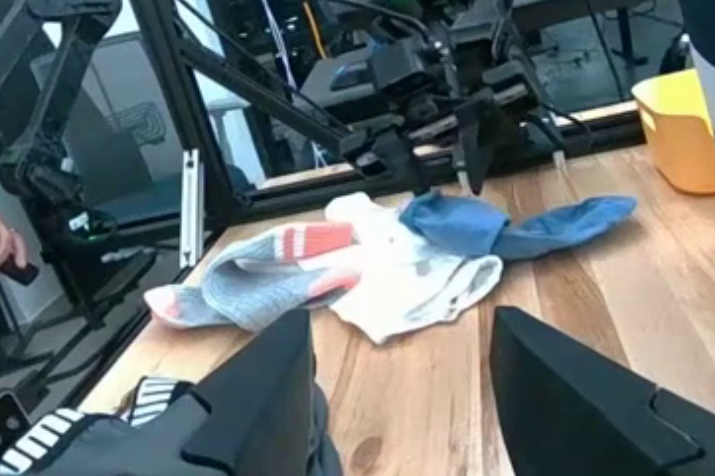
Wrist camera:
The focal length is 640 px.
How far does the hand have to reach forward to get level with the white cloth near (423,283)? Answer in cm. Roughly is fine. 36
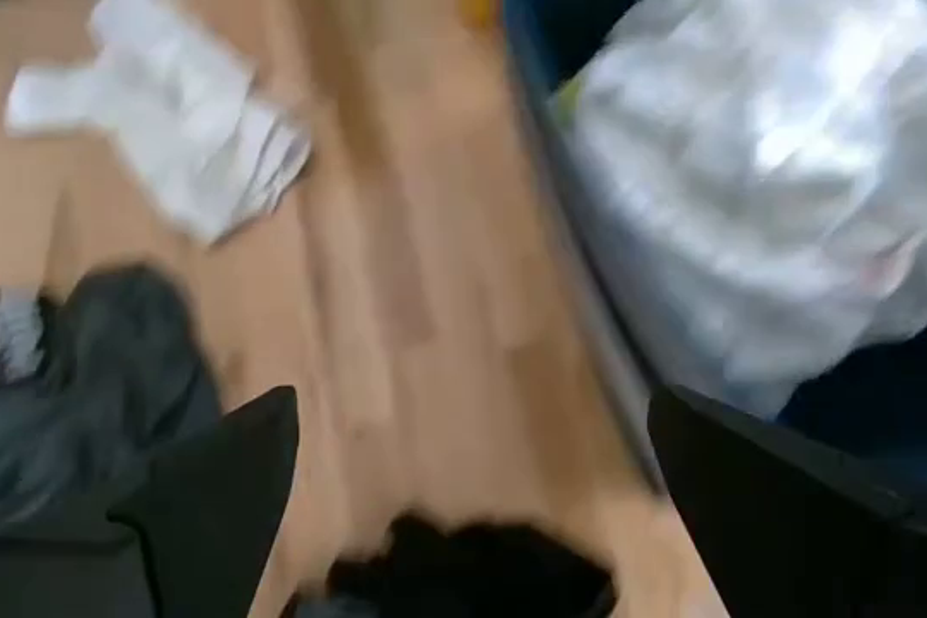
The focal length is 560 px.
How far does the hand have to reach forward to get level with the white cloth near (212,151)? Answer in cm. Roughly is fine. 36
